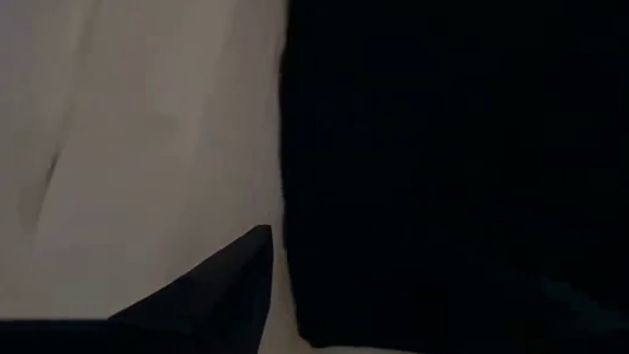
Operator: If you measured straight from the spot at (147, 145) to the spot at (83, 236) with a ruler, what would you get in centimeters? Format: JSON
Robot: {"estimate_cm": 3.8}
Operator: Say the depth of the spot at (110, 237). Give it in centimeters. Format: JSON
Robot: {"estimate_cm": 13.1}
Operator: How much distance separates the camera from the spot at (45, 59) in centimeters? Format: JSON
Robot: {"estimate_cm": 14.1}
